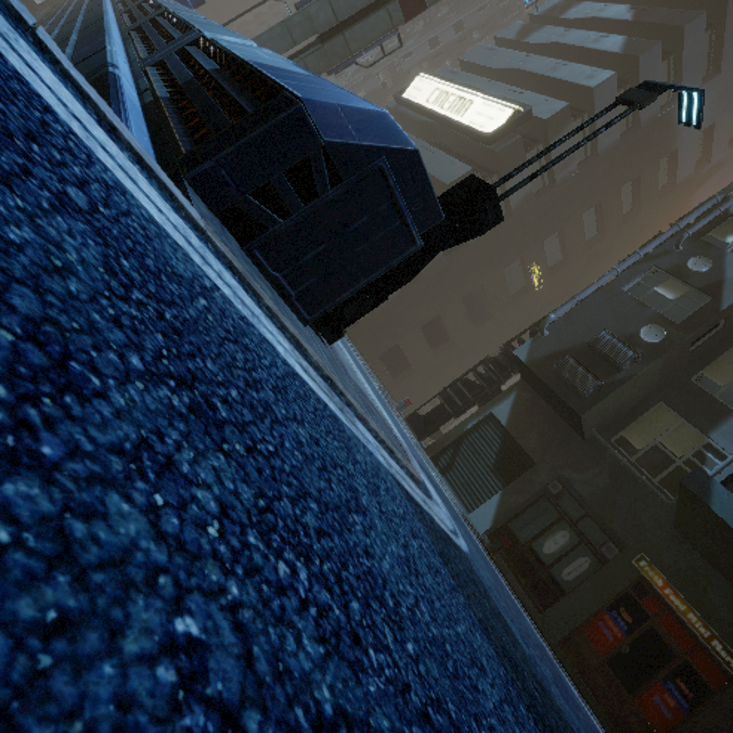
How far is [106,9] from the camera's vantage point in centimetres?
1439

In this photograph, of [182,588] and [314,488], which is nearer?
[182,588]

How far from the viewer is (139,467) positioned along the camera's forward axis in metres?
0.89

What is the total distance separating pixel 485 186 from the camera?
6.09 m

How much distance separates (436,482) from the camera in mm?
10407

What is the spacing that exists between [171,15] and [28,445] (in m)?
13.8

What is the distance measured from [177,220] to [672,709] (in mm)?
13028

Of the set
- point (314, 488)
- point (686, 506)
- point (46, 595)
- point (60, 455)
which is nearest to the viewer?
point (46, 595)

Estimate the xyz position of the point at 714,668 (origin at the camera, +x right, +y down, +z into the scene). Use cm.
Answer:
(735, 631, 993)

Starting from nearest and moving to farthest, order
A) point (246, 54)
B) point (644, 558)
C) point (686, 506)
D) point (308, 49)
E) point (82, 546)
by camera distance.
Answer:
point (82, 546)
point (246, 54)
point (686, 506)
point (644, 558)
point (308, 49)

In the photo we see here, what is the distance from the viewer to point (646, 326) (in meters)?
12.9

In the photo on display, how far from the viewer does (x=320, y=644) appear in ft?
3.59

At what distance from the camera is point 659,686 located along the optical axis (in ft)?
33.5

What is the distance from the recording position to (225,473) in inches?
47.1

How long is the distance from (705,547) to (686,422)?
362 centimetres

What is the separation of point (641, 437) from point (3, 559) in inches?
587

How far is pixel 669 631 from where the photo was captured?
10.6 metres

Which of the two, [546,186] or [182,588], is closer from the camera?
[182,588]

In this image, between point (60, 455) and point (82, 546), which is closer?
point (82, 546)

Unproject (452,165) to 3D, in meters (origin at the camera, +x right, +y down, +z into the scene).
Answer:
(4.37, -10.13, 22.84)

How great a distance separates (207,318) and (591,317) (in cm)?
1427

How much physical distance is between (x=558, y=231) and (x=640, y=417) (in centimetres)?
1703

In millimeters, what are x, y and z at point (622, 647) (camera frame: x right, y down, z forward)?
(5804, 6287, 10789)
